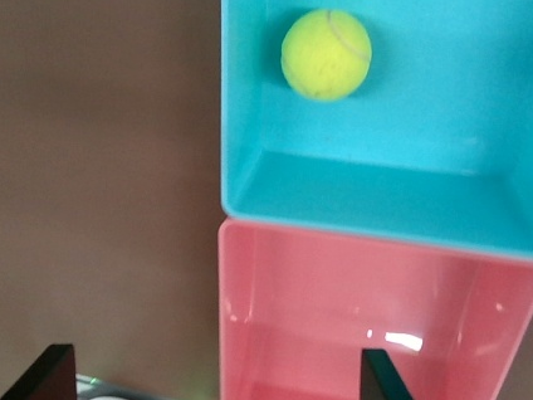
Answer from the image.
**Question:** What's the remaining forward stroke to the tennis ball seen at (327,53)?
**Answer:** 7.2 inches

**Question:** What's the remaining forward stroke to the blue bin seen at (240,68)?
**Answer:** 7.3 inches

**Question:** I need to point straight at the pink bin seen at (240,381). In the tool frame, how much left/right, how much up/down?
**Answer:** Left 0.1 inches and down 8.1 inches

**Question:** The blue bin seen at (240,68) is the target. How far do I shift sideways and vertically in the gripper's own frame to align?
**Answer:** Right 0.1 inches and up 4.6 inches

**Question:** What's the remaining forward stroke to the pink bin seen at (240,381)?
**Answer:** 14.0 inches

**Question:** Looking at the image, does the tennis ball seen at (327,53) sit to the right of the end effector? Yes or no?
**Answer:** Yes

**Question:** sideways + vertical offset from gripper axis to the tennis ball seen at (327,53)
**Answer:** Right 2.4 inches and up 5.0 inches

